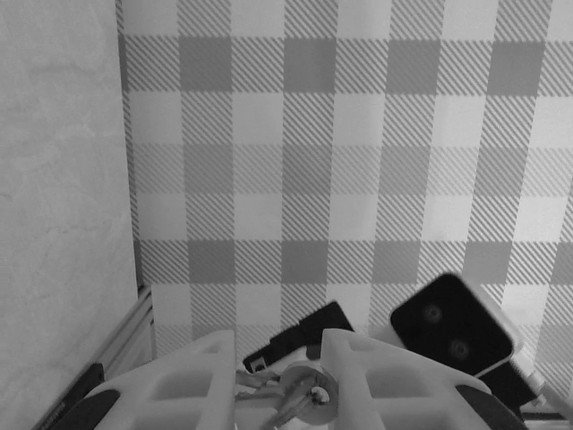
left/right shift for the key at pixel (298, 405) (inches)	right 0.2
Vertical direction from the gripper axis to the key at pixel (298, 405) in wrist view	down
